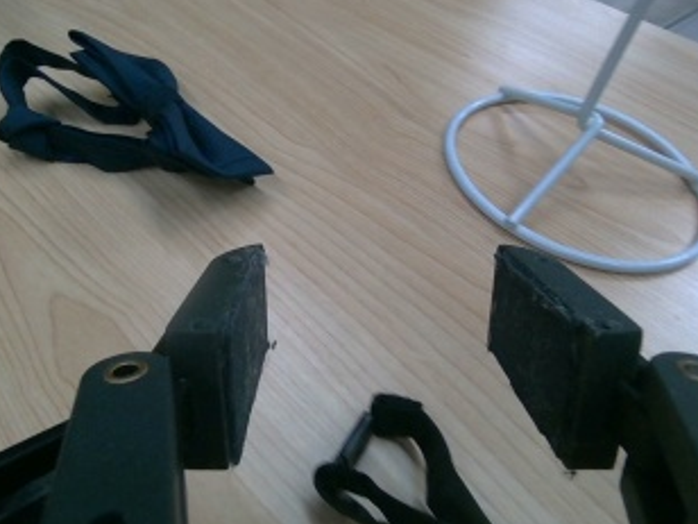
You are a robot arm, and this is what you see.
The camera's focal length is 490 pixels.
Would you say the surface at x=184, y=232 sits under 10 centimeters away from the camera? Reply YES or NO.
NO
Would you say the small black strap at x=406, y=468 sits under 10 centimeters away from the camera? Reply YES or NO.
NO
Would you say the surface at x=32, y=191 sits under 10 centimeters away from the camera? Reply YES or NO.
NO
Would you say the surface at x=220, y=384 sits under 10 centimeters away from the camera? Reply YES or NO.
YES
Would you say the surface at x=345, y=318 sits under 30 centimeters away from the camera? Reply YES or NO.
YES
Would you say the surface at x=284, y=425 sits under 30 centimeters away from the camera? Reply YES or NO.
YES
